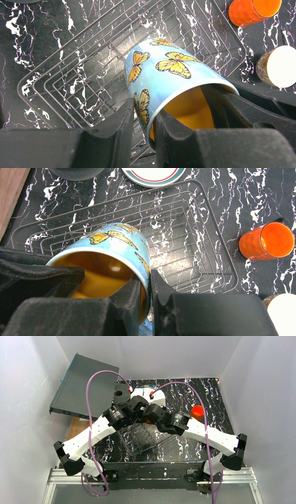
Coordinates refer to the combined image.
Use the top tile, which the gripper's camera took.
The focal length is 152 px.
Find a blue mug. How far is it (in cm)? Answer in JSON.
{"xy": [167, 77], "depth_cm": 11.2}
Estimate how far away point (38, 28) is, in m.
0.354
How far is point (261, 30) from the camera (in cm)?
46.3
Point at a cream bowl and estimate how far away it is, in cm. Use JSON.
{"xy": [277, 66], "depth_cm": 40.9}
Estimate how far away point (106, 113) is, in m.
0.395
